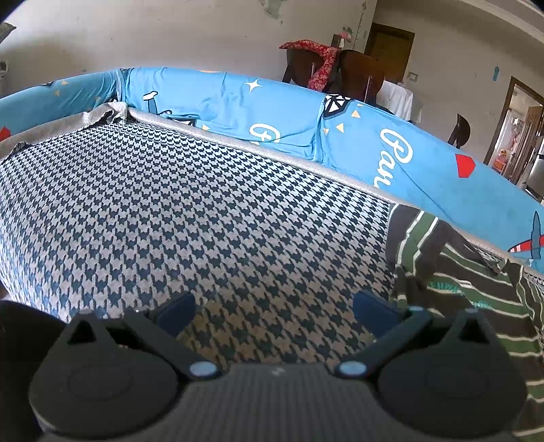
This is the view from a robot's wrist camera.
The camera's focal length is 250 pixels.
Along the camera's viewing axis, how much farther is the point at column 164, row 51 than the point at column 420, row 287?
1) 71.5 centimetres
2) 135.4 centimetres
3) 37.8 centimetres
1) 71.5 centimetres
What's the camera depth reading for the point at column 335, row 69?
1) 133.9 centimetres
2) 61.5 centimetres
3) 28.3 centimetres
1) 133.9 centimetres
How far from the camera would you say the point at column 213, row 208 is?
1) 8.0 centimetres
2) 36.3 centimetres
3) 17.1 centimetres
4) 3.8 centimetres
2) 36.3 centimetres
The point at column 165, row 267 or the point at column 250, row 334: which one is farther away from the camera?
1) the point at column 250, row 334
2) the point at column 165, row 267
2) the point at column 165, row 267
